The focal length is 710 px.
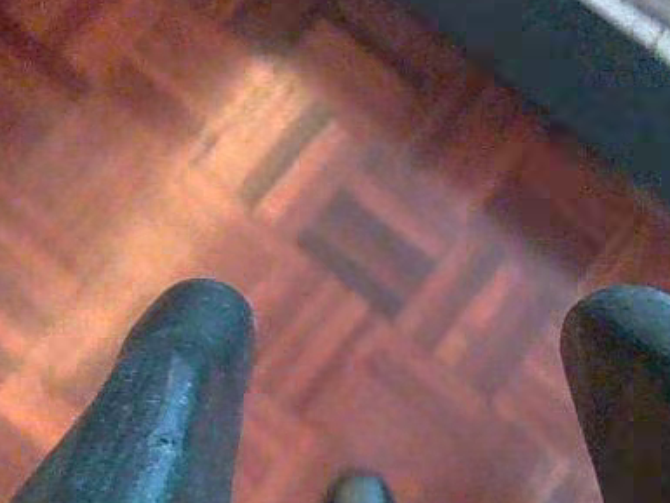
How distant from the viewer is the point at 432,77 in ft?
2.357

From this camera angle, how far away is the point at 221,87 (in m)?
0.710

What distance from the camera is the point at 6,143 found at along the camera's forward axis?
690 mm

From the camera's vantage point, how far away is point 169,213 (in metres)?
0.685

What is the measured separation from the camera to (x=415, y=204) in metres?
0.700

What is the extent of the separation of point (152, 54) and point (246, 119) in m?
0.114

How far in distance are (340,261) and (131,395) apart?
0.621m

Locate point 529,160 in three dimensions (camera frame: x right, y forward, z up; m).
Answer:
(0.199, 0.708, 0.092)

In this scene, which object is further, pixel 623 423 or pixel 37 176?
pixel 37 176

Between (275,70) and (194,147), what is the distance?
11.3cm

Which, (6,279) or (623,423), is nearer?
(623,423)

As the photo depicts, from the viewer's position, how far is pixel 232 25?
0.721m

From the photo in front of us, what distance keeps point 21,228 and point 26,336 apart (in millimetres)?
102

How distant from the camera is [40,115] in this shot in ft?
2.284

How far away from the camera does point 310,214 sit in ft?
2.279

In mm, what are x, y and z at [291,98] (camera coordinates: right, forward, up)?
(-41, 712, 153)

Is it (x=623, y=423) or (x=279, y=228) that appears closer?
(x=623, y=423)

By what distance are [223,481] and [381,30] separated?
27.59 inches

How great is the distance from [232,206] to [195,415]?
0.632 meters

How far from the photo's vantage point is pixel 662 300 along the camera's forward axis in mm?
89

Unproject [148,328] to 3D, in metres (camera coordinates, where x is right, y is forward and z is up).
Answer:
(-0.023, 0.087, -0.009)
